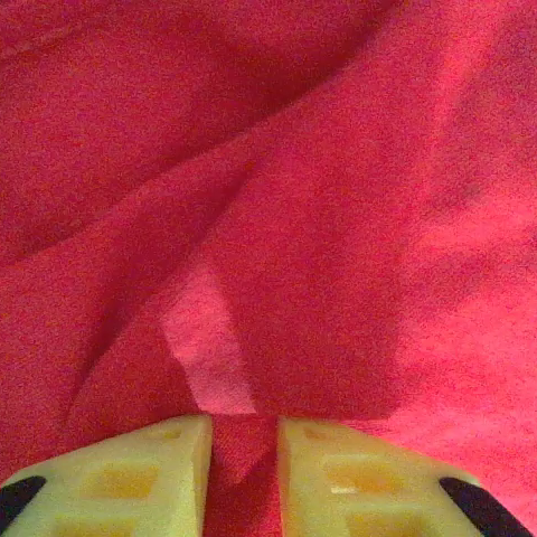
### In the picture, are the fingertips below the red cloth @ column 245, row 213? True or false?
True.

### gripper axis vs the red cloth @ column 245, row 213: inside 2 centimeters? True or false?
False.

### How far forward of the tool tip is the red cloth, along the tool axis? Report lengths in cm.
1.1

